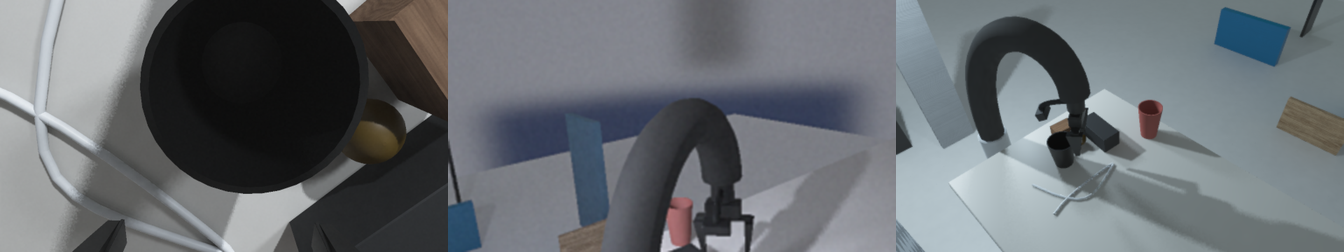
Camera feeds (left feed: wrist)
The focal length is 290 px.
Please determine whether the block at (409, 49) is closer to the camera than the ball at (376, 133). Yes
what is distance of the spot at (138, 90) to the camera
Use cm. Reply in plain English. The estimated depth of the spot at (138, 90) from the camera is 19.2 cm.
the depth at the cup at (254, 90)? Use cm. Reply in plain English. The cup at (254, 90) lies at roughly 18.8 cm from the camera.
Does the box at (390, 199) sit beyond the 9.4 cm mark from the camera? Yes
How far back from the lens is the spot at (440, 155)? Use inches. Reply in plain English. In camera coordinates, the spot at (440, 155) has a depth of 6.6 in.
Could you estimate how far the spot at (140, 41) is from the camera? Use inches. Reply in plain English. The camera sees the spot at (140, 41) at a depth of 7.2 in.
